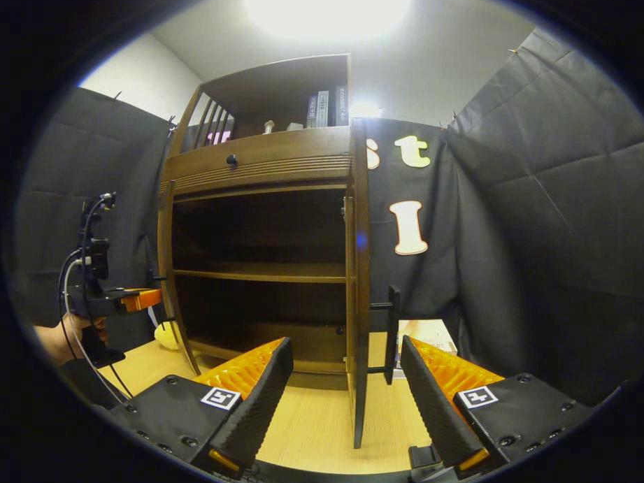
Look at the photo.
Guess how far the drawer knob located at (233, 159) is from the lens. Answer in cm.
48.3cm
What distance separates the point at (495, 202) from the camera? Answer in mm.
725mm
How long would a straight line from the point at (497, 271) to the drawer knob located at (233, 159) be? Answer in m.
1.030m
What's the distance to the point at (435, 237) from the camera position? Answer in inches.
44.9in
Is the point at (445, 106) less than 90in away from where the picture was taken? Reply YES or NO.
YES
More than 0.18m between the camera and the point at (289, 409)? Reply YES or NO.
YES
